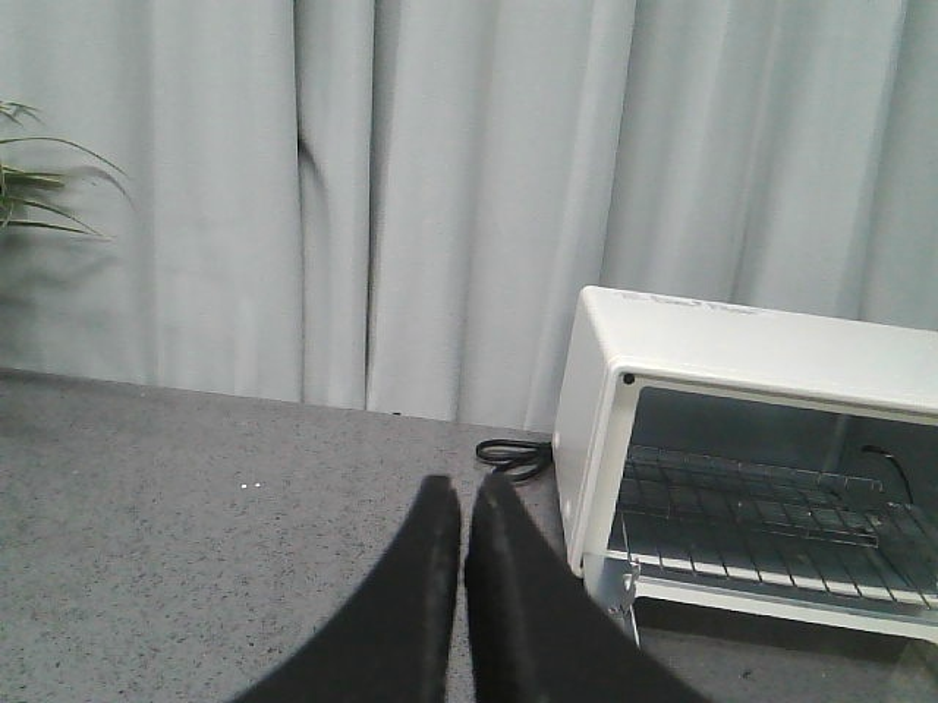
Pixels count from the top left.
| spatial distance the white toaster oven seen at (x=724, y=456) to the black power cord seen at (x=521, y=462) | 20.2cm |
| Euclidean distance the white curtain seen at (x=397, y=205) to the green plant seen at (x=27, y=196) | 37.9cm |
